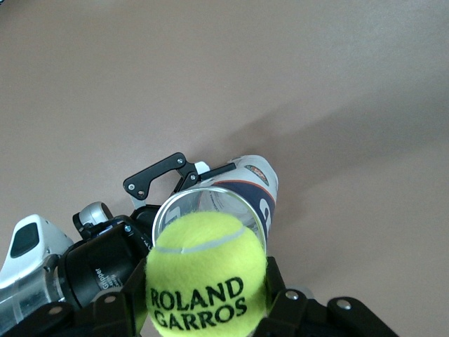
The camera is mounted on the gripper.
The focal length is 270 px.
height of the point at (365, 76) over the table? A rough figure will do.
0 mm.

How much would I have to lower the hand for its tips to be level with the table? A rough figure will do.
222 mm.

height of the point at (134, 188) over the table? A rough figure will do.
149 mm.

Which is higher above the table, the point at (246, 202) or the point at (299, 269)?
The point at (246, 202).

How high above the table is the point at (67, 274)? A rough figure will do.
224 mm.

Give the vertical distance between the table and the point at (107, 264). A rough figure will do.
210 mm.

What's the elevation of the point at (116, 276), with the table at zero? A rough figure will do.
213 mm.

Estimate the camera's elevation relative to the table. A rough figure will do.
359 mm.

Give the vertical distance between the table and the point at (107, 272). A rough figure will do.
214 mm.

